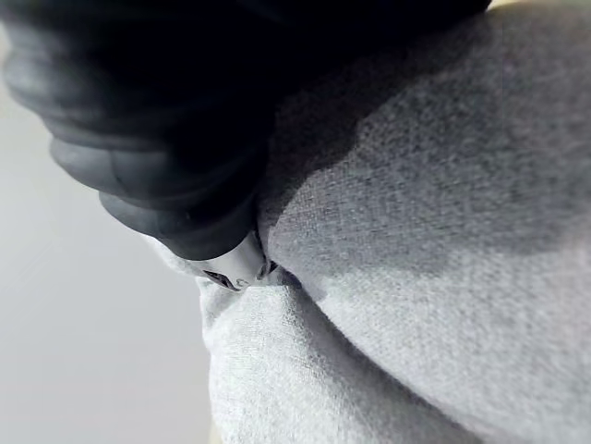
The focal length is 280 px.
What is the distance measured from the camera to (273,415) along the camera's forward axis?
0.276ft

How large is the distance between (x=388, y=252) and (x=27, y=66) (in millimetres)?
70

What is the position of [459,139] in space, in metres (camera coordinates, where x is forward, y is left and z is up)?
(0.051, -0.032, 0.017)

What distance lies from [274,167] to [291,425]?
71 millimetres

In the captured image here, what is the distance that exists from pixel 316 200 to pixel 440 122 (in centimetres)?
2.8

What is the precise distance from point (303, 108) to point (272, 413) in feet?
0.281

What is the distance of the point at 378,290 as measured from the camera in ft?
0.213

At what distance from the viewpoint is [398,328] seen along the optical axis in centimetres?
6.6

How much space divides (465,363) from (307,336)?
0.127 feet

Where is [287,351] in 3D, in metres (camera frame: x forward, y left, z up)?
(0.084, 0.000, -0.035)

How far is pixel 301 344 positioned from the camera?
8.0cm

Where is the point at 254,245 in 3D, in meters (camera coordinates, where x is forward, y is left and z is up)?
(0.082, 0.010, -0.004)

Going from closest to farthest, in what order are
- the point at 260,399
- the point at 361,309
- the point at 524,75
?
the point at 524,75
the point at 361,309
the point at 260,399

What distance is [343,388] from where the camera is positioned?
0.232ft

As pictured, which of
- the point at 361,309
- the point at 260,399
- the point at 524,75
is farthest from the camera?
the point at 260,399

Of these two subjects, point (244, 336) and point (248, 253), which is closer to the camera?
point (248, 253)

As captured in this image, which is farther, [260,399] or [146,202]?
[260,399]

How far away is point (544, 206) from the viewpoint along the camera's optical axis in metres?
0.048

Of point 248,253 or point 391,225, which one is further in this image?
point 248,253

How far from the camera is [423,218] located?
58 mm

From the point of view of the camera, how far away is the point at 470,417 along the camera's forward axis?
0.062 metres

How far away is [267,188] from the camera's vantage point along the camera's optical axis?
0.067m
